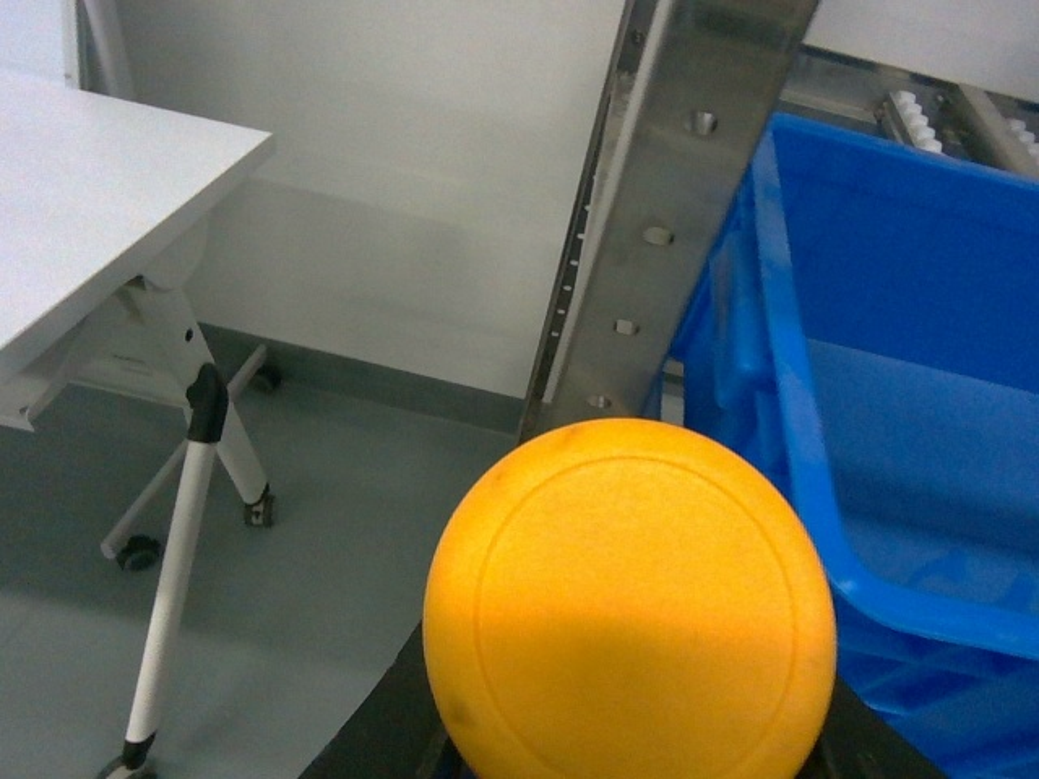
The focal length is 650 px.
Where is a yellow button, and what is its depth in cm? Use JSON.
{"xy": [630, 601], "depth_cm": 6.3}
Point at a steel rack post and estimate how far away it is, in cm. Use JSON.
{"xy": [666, 211], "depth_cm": 27.9}
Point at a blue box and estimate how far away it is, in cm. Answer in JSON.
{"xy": [909, 406], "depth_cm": 49.4}
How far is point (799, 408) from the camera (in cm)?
23.3
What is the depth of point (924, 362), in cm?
52.5
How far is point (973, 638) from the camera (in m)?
0.180
